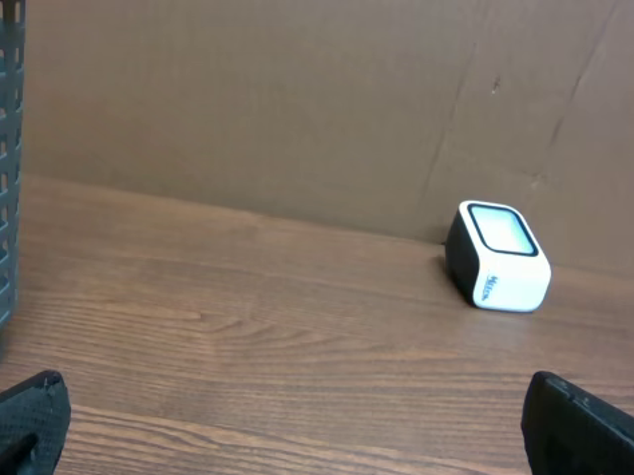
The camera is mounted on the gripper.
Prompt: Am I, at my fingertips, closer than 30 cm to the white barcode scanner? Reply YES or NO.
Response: NO

